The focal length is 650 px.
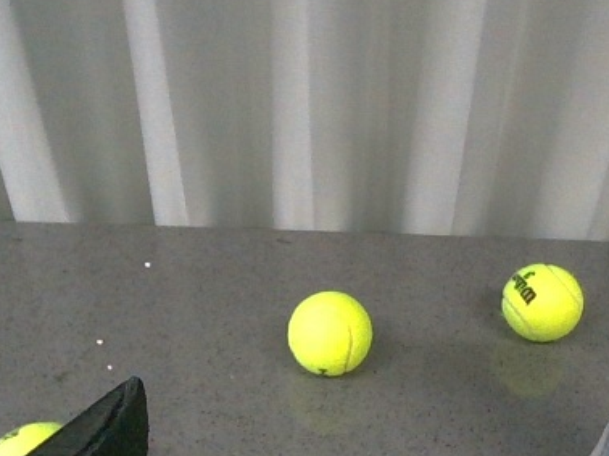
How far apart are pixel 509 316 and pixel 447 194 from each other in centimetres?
18.9

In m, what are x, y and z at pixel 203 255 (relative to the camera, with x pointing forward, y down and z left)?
(0.682, 0.030, 0.104)

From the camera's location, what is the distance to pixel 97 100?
0.70m

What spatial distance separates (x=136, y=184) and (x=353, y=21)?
0.30 m

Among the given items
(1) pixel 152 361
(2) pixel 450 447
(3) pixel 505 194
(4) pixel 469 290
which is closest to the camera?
(2) pixel 450 447

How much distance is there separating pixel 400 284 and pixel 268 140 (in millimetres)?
209

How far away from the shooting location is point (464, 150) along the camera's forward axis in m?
0.68

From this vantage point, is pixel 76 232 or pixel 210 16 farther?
pixel 76 232

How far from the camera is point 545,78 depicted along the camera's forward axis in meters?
0.66

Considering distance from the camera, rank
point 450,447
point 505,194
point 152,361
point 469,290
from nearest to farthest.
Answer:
1. point 450,447
2. point 152,361
3. point 469,290
4. point 505,194

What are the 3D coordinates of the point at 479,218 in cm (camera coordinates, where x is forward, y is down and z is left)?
(72.6, -1.1, -20.0)

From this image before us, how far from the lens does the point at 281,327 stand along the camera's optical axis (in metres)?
0.57

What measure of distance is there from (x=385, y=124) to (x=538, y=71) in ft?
0.54

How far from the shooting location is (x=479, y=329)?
57.6cm

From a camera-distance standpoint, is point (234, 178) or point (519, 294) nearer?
point (519, 294)

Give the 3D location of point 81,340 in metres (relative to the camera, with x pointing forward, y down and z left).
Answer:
(0.554, 0.097, 0.189)

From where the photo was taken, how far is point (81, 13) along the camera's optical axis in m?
0.66

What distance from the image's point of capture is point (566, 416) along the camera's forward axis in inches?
18.83

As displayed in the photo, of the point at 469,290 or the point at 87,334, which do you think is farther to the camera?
the point at 469,290

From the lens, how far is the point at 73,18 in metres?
0.66

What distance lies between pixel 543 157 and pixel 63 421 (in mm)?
545

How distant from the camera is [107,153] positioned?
0.74 meters

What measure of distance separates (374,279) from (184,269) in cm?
19.2
